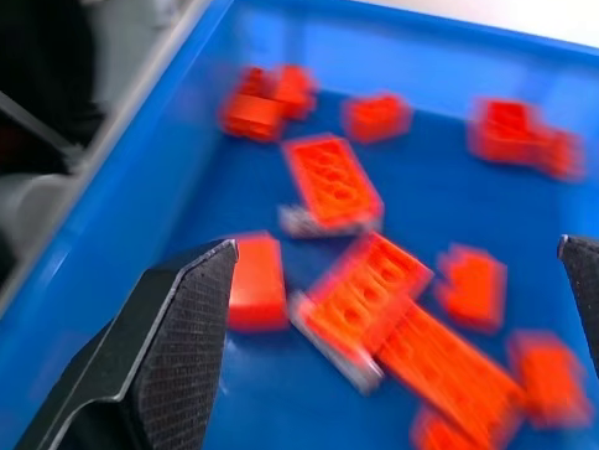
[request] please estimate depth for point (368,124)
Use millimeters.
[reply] 269 millimeters.
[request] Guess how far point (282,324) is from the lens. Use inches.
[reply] 8.4 inches.
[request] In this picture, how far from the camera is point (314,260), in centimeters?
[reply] 23.6 centimeters.
